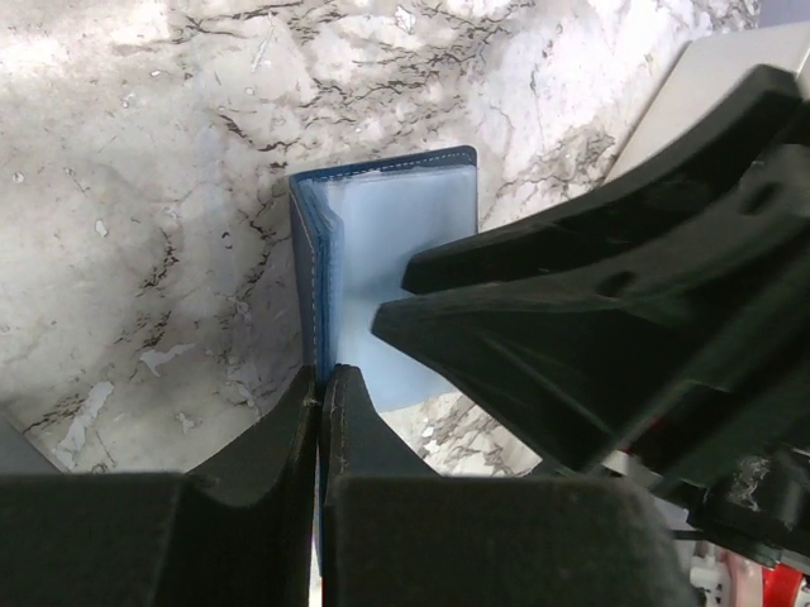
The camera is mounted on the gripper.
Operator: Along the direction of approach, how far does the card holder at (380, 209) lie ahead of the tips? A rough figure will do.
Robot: 7cm forward.
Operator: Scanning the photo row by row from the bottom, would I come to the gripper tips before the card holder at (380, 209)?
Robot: Yes.
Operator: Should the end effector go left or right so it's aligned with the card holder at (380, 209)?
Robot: Hmm, right.
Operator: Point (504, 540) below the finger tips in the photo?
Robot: Yes.
